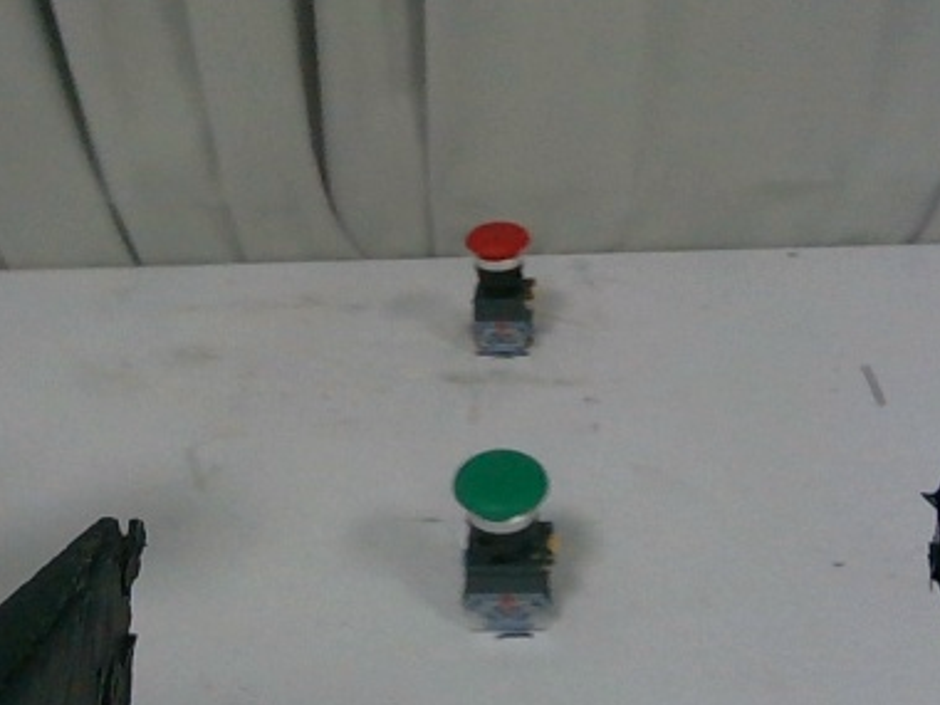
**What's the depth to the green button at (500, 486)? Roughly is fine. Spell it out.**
sixteen inches

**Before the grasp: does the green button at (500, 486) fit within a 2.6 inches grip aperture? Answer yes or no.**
yes

